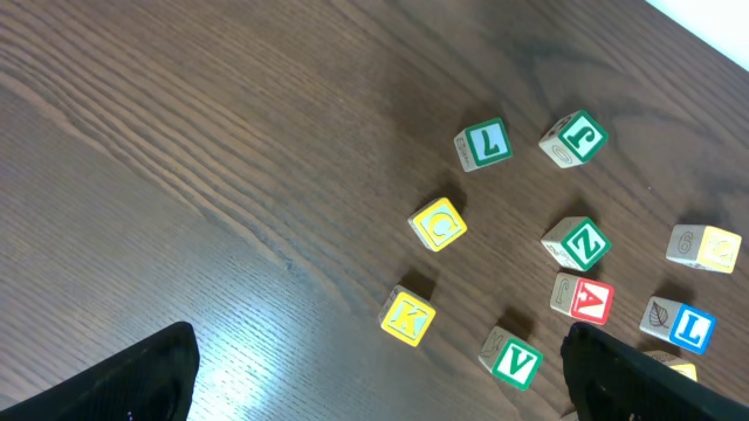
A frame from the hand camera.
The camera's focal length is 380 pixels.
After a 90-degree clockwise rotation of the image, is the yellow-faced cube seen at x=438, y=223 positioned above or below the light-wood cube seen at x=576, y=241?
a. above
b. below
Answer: a
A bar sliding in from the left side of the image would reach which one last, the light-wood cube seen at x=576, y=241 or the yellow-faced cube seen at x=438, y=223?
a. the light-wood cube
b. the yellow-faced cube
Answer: a
